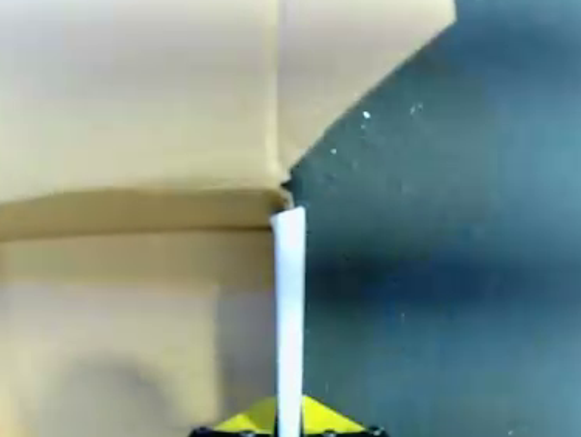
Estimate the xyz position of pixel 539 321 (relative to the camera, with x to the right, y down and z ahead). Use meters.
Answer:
(0.109, 0.039, 0.105)

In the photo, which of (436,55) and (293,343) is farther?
(436,55)

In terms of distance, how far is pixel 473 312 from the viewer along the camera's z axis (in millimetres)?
105

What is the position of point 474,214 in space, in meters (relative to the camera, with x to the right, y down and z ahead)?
(0.069, -0.004, 0.108)

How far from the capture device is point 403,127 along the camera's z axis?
111 millimetres

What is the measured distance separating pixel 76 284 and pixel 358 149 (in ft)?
0.38

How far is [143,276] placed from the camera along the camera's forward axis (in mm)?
103

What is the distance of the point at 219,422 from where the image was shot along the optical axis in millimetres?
99

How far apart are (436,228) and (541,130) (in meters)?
0.08

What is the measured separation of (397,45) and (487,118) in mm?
46

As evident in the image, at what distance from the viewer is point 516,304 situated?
0.11m

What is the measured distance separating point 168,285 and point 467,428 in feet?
0.44

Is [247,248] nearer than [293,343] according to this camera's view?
No

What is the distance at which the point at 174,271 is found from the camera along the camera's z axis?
0.340ft

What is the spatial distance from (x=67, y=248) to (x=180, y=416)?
78 millimetres

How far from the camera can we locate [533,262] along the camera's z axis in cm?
10.7

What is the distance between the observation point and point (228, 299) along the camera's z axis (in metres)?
0.10

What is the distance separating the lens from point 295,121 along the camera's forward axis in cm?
10.9

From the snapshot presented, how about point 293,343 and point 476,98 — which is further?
point 476,98

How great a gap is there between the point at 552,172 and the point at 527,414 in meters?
0.11

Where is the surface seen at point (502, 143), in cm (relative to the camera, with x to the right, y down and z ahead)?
(8.6, -3.5, 11.1)
